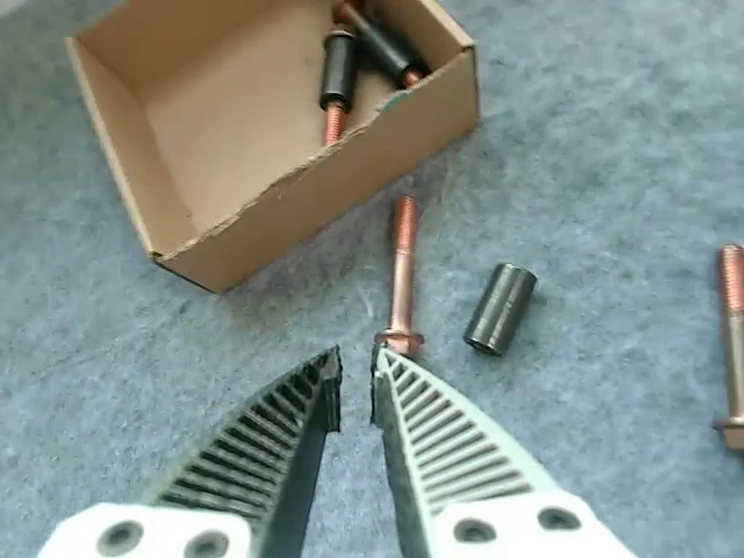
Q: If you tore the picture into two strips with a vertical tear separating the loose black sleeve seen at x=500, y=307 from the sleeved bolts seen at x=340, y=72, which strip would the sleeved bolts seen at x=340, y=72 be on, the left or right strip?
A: left
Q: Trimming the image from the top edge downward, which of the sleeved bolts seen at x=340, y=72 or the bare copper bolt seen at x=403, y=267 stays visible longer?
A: the bare copper bolt
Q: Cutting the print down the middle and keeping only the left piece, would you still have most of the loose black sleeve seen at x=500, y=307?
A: no
